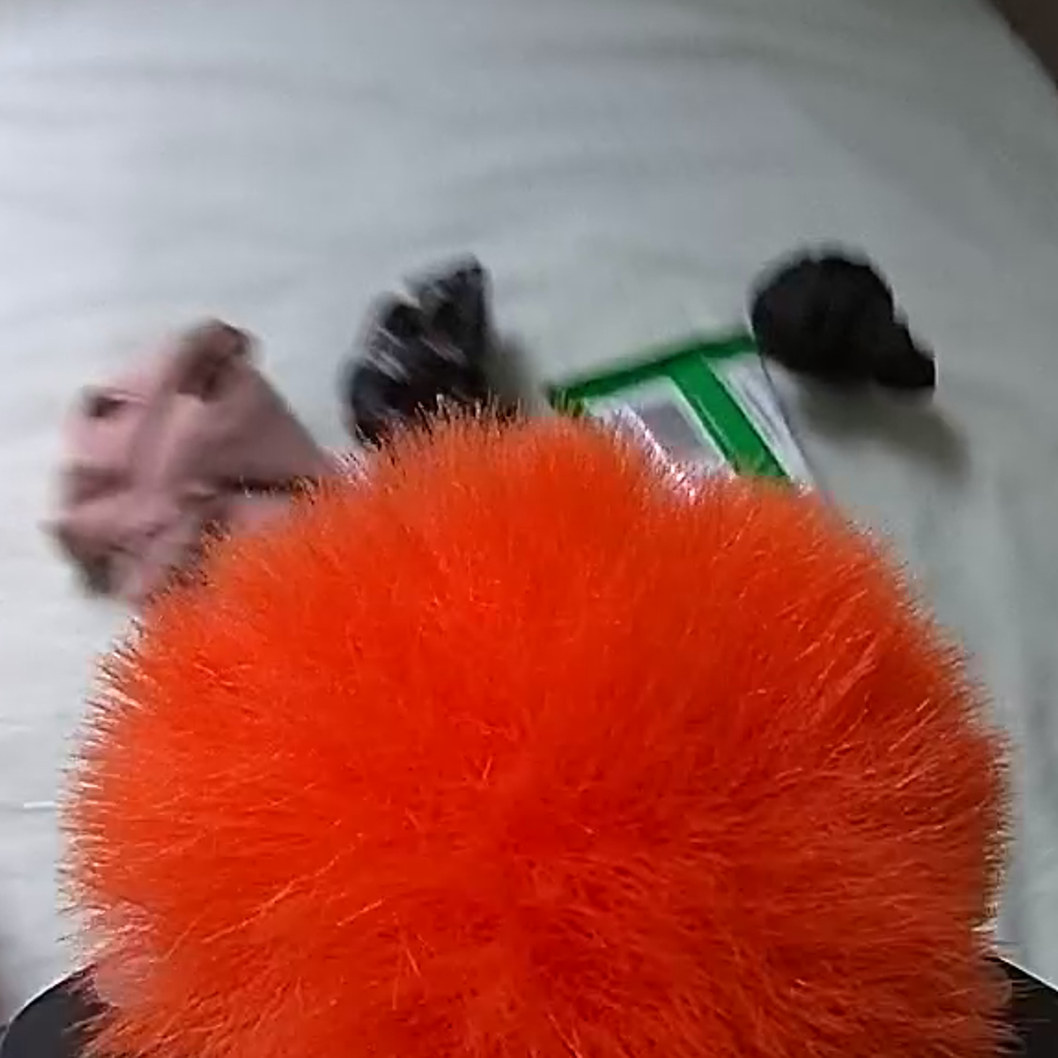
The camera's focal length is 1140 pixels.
What 3D move in camera directions (left/right, up/down, forward/back) takes the black scrunchie at (x=830, y=325) to the position of the black patterned cloth at (x=415, y=338)?
Answer:
left by 133 mm / down by 9 mm / back by 27 mm
Suppose the fluffy orange pompom doesn't move. Would the green packet have to travel farther from the camera or closer to the camera to reach it?
Answer:
closer
Based on the image, is the black scrunchie more than 100 mm across? Return a boolean.
Answer:
false
Tell me if the green packet is up or down from the fluffy orange pompom in this photo.
Answer:
up
In the camera view, which way is the black scrunchie from the fluffy orange pompom: left or right?
Answer:
right
To reach where the fluffy orange pompom sits, must the pink cloth at (x=168, y=458) move closer to the camera or farther from the camera?
Answer:
closer
